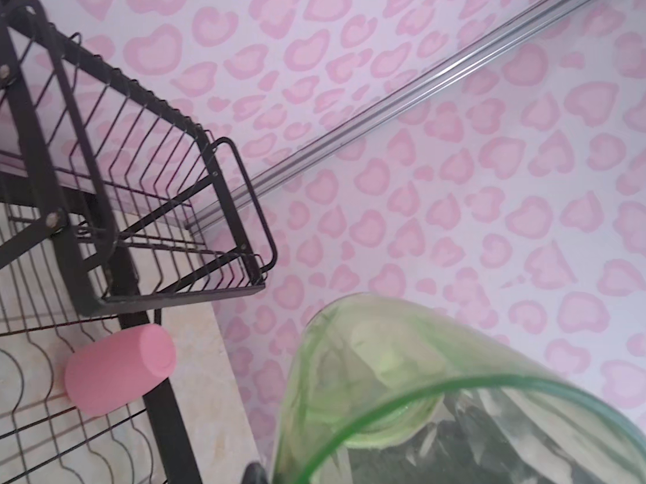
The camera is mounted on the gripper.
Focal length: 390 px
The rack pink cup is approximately 2.8 inches in width.
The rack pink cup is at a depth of 16.3 inches.
